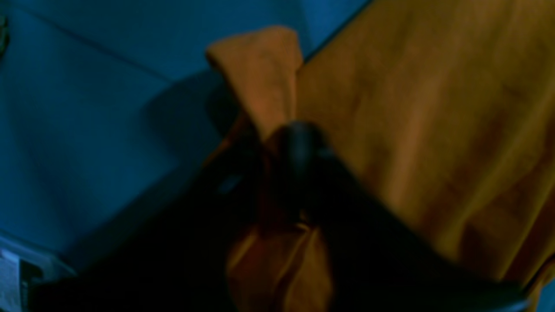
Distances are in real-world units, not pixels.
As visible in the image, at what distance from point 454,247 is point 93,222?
20.6 cm

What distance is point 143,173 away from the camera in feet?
0.41

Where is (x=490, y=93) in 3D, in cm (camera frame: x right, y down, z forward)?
(11.3, -3.5, 12.6)

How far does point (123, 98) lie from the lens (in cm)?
11.8

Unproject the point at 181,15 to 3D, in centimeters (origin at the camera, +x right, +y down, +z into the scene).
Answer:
(-4.9, -7.0, 11.4)

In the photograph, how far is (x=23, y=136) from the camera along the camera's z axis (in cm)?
11.7

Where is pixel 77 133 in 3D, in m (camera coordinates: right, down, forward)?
(-0.105, -0.013, 0.119)

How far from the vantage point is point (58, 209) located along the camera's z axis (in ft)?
0.41

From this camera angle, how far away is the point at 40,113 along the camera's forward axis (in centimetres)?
11.6

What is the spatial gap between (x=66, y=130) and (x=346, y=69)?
145mm

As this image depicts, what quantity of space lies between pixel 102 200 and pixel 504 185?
226 millimetres

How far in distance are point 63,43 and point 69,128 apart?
4.1cm

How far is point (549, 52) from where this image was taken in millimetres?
122

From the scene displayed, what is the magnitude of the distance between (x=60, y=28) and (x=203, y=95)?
7.3 centimetres

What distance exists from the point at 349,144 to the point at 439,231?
7.3 cm

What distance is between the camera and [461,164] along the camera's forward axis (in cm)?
13.0

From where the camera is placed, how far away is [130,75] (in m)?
0.12

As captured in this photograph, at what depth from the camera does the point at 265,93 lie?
106mm
